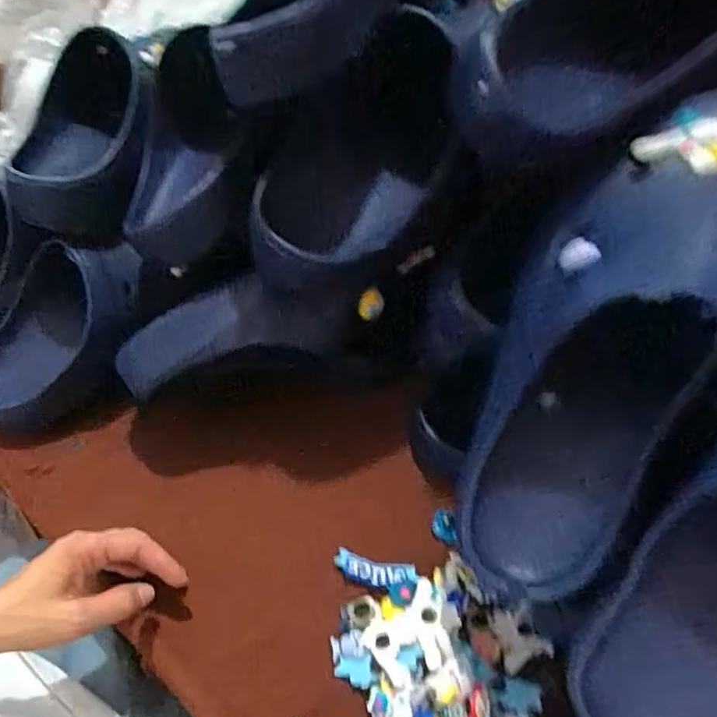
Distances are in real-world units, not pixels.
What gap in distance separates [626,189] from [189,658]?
414 mm

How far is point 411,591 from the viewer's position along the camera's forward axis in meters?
0.434

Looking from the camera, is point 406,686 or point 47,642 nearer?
point 47,642

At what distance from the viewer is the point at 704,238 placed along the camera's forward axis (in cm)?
35.8

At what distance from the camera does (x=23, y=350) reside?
0.484 metres

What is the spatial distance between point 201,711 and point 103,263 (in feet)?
1.161

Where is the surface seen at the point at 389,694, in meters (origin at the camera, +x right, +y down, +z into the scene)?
(0.019, 0.227, 0.385)

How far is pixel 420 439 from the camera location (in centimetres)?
50.6

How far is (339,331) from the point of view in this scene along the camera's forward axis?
0.454m

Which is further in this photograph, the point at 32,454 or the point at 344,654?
the point at 32,454

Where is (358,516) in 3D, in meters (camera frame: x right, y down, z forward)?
(-0.004, 0.152, 0.554)

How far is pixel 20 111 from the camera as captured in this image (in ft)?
2.005

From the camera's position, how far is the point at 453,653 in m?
0.396

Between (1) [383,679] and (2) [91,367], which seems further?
(2) [91,367]

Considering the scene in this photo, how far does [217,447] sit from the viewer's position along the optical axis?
496 millimetres

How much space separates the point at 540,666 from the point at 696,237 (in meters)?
0.287

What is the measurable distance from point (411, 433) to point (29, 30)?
1.780 ft

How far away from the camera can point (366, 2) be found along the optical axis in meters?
0.373

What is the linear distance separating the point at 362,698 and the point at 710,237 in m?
0.346

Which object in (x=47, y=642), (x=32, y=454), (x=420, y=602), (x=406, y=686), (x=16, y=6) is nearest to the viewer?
(x=47, y=642)

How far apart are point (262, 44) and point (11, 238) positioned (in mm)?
267

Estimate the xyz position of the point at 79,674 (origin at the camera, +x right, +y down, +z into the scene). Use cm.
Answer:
(-25.0, 28.4, 47.1)

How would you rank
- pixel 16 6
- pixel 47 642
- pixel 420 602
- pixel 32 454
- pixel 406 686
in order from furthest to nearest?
1. pixel 16 6
2. pixel 32 454
3. pixel 420 602
4. pixel 406 686
5. pixel 47 642
